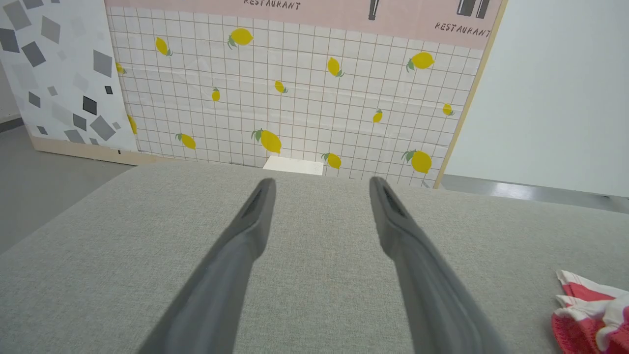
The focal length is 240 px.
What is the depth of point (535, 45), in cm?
85.7
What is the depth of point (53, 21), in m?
0.768
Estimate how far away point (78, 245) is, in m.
0.248
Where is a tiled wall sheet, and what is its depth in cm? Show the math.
Position in the image: (249, 89)
Endpoints: (120, 76), (459, 116)
Size in pixels = sqrt((459 - 120)**2 + (116 - 76)**2) = 341 px
Physical size ~ 122.0 cm
Depth = focal length * physical size / size in pixels = 240 * 122.0 / 341 = 85.9 cm
